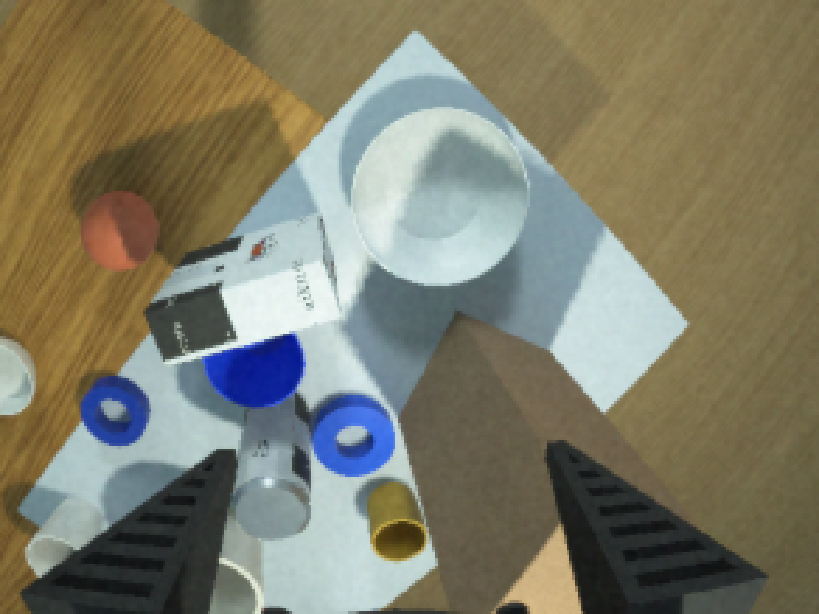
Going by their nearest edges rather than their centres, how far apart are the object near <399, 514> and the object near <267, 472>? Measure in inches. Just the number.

3.4

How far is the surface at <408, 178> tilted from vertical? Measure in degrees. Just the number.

89

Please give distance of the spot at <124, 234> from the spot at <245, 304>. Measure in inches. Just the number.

4.8

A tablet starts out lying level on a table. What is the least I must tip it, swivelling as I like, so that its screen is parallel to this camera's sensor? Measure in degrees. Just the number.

22

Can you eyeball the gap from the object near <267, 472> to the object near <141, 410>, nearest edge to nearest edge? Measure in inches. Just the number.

3.2

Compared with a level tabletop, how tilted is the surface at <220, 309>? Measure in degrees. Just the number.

1

